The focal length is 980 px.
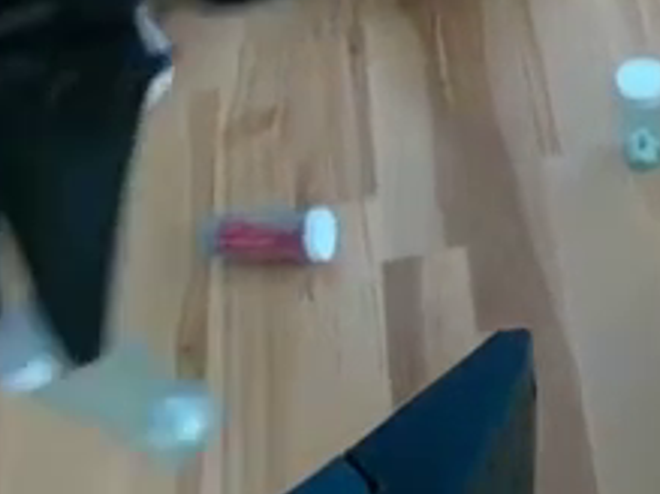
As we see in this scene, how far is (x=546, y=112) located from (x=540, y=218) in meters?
0.069

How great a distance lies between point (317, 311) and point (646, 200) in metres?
0.175

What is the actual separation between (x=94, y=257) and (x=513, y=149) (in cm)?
30.6

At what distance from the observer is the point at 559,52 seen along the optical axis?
0.547 metres

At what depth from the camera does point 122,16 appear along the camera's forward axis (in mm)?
233

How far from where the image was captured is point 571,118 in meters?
0.522

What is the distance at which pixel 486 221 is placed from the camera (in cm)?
50.4

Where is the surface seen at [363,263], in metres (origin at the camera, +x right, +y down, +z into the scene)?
(0.019, 0.008, 0.512)

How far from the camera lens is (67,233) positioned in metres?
0.260

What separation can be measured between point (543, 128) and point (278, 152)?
5.77 inches

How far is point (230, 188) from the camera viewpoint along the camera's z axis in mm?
557

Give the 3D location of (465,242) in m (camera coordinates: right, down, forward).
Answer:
(0.070, -0.002, 0.501)

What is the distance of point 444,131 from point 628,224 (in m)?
0.119

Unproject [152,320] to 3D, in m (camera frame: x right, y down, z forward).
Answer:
(-0.083, 0.036, 0.528)

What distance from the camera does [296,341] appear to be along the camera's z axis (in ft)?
1.636

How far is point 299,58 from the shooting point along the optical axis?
59.4 centimetres

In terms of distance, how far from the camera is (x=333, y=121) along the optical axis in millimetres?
563
